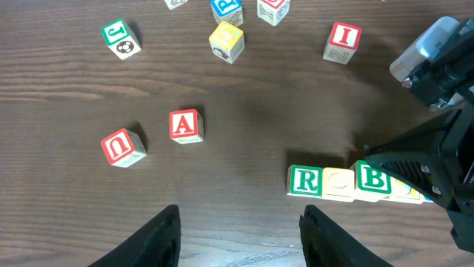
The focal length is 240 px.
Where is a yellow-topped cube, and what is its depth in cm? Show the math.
Position in the image: (226, 39)
Opposite edges: (213, 32), (242, 51)
Span in the image = sqrt((242 - 213)^2 + (51 - 32)^2) = 35 px
True span ≈ 4.1 cm
Distance from the camera = focal length * true span / span in the image = 240 * 4.1 / 35 = 28.1 cm
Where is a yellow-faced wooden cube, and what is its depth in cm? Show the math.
Position in the image: (338, 177)
Opposite edges: (322, 184), (354, 184)
Span in the image = 354 - 322 = 32 px
True span ≈ 3.0 cm
Distance from the camera = focal length * true span / span in the image = 240 * 3.0 / 32 = 22.5 cm
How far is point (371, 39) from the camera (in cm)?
29.3
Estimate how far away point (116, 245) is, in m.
0.262
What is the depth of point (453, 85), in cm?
12.1
